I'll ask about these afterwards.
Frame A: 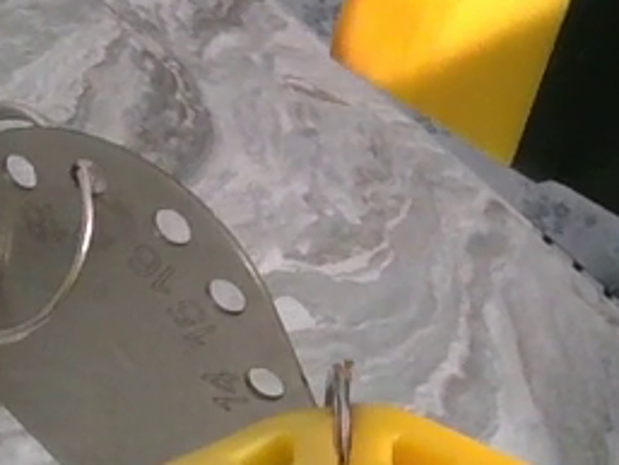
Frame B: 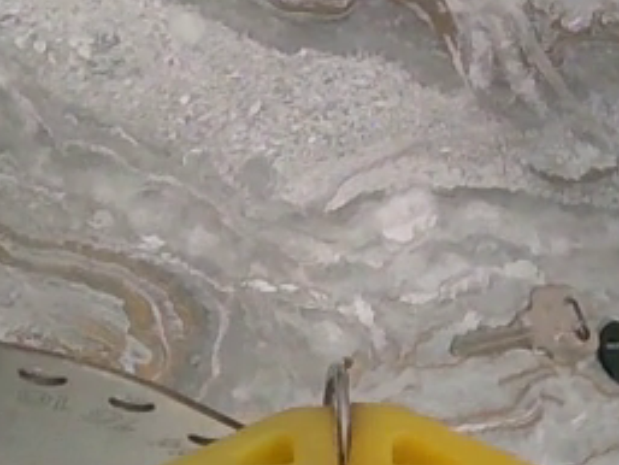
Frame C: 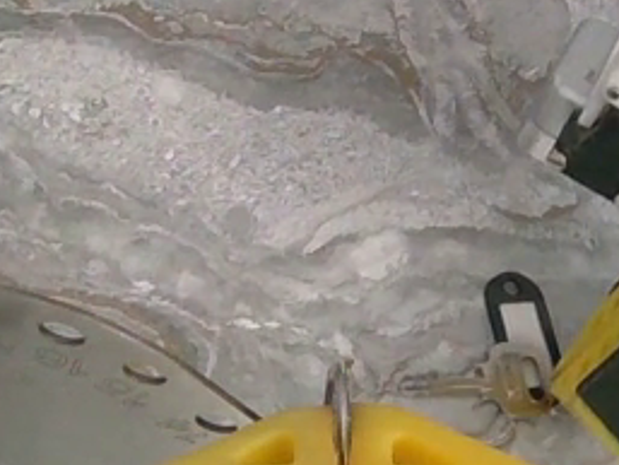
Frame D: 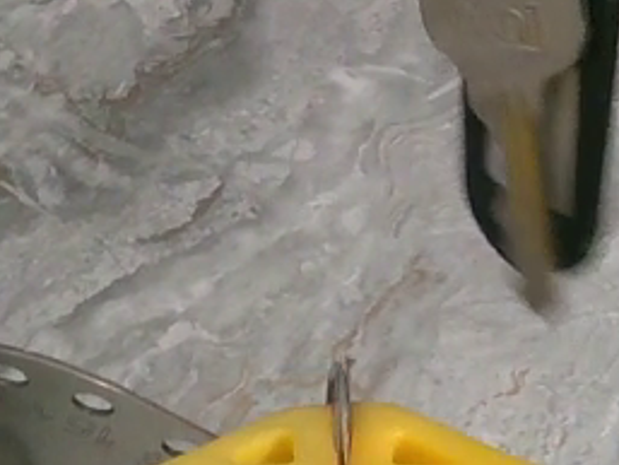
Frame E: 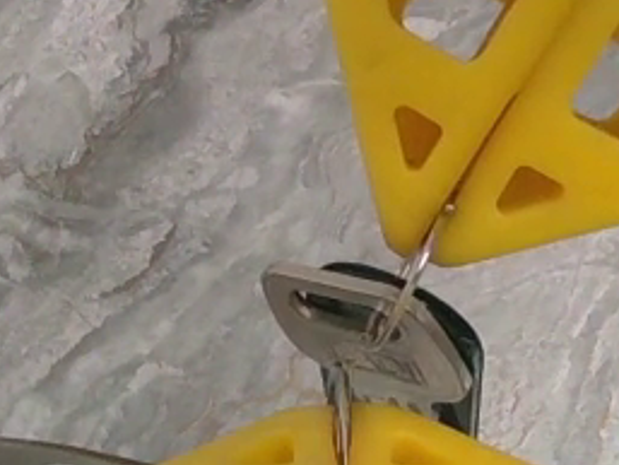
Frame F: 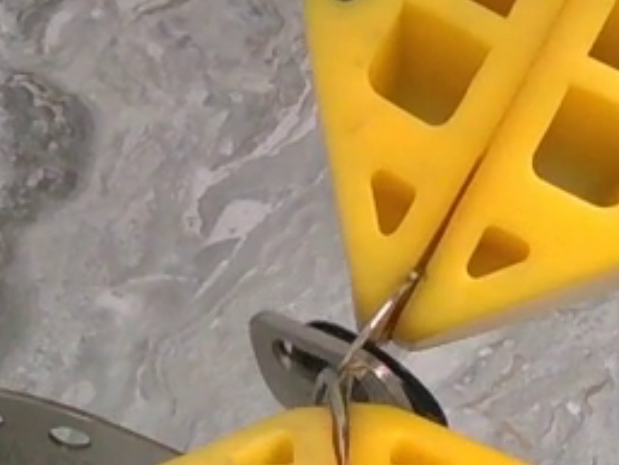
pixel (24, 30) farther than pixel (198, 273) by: 0.122 m.
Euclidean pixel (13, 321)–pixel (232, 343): 0.095 m.
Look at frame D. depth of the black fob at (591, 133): 0.106 m.
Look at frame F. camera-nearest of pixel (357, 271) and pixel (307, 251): Pixel (357, 271).
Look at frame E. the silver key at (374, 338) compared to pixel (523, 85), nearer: Pixel (523, 85).
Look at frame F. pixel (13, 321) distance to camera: 0.413 m.
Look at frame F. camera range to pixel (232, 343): 0.404 m.
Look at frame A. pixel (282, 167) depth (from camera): 0.544 m.
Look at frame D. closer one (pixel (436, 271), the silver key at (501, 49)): The silver key at (501, 49).
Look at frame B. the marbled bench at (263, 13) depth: 0.314 m.
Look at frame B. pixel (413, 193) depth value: 0.308 m.
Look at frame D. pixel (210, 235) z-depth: 0.336 m.
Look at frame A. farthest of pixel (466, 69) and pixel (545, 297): Pixel (545, 297).
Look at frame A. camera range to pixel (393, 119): 0.644 m.
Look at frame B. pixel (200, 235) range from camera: 0.276 m.
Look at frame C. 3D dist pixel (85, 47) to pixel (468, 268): 0.155 m.
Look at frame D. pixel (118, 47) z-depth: 0.391 m.
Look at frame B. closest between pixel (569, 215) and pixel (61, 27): Pixel (61, 27).
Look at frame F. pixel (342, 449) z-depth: 0.083 m.
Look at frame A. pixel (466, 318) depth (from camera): 0.555 m.
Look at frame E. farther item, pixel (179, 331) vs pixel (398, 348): Pixel (179, 331).
